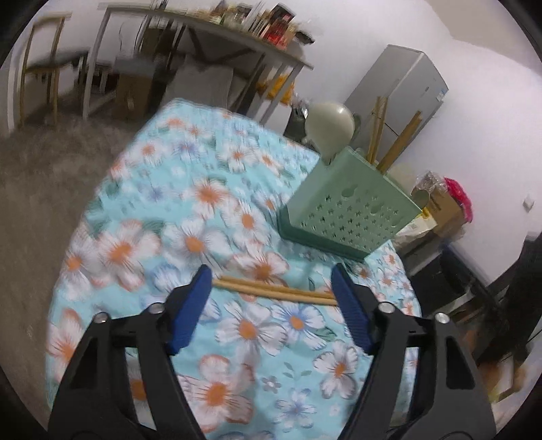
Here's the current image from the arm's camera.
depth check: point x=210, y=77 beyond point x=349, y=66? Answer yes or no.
No
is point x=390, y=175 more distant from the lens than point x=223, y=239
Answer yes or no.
Yes
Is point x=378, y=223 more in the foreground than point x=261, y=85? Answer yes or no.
Yes
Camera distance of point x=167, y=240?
16.2 centimetres
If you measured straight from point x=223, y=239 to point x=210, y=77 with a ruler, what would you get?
139.6 centimetres
